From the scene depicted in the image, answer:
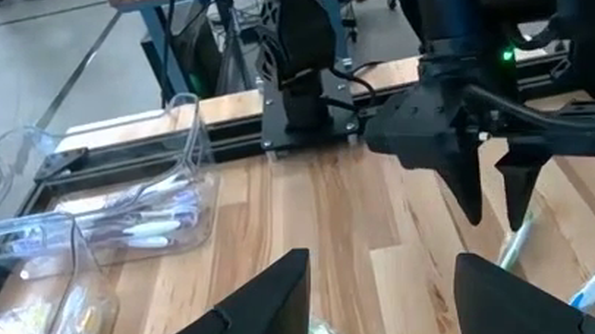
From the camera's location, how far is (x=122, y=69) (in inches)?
132.04

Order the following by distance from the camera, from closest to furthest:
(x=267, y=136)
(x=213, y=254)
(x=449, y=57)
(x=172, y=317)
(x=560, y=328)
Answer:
(x=560, y=328), (x=449, y=57), (x=172, y=317), (x=213, y=254), (x=267, y=136)

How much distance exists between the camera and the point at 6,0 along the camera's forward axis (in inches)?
211.38

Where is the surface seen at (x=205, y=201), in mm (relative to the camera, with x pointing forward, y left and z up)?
(572, 106, -42)

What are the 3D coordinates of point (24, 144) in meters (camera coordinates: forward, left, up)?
(0.653, 0.353, 0.028)

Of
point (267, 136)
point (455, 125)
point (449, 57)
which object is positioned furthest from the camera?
point (267, 136)

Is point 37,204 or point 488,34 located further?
point 37,204

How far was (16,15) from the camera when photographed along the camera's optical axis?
4905 mm

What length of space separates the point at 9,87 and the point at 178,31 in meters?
2.34

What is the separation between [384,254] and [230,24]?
2.45m

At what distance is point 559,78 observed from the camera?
23.08 inches

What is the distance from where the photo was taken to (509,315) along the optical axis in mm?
74

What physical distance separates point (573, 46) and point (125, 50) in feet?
11.48

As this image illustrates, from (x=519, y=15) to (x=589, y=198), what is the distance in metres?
0.28

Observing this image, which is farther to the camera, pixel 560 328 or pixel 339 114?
pixel 339 114

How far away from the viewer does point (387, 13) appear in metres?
3.18

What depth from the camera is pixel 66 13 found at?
15.352 feet

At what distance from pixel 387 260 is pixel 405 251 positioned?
2.0 cm

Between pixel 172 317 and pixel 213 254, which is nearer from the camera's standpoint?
pixel 172 317

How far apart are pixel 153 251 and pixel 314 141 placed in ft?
0.77

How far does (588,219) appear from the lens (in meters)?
0.43

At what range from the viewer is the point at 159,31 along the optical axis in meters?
1.62

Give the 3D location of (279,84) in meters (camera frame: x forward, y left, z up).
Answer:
(0.576, 0.020, 0.097)
